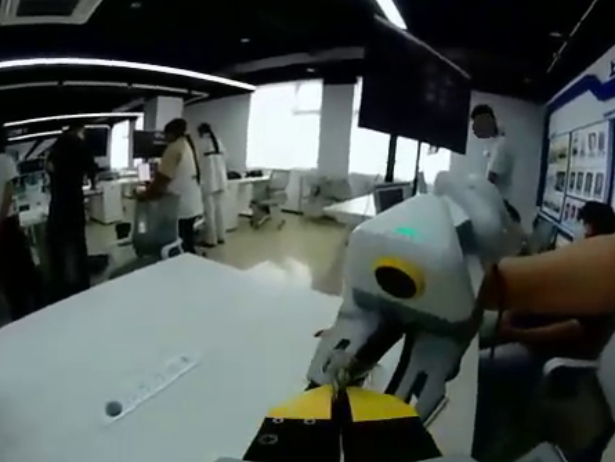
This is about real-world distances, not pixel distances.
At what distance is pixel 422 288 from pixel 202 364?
0.588m

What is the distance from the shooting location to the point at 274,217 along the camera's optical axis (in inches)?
194.42

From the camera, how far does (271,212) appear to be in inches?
193.69

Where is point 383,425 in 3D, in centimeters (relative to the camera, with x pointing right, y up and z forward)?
(2.0, -5.4, 6.7)

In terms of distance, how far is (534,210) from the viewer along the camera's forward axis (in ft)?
11.368

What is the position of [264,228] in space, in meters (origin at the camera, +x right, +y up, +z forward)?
(-0.700, 0.038, 4.758)

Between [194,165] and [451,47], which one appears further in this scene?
[451,47]

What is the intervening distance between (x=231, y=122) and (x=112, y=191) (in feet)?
9.417

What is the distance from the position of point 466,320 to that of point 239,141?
245.47 inches

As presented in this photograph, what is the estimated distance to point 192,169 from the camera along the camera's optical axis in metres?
2.220

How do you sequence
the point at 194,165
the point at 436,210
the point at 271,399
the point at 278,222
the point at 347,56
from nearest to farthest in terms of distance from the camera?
the point at 436,210, the point at 271,399, the point at 194,165, the point at 347,56, the point at 278,222

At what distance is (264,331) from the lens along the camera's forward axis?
71.4cm

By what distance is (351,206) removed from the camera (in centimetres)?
255.1

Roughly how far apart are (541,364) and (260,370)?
98.7 centimetres

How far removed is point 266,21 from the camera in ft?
9.783

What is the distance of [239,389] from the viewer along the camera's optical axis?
508 mm

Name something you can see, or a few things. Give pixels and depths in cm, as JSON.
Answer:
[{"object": "socket strip", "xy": [148, 385], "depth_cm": 48.1}]

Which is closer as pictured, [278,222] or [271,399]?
[271,399]
